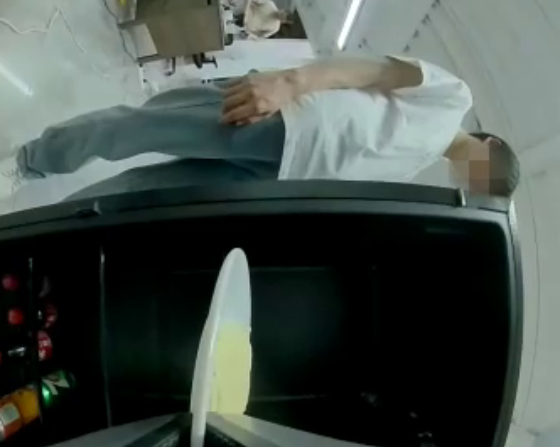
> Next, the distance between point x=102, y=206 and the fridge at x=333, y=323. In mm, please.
483
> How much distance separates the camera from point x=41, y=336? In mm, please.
282
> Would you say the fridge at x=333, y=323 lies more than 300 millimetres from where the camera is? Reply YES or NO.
YES.
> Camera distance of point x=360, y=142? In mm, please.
574
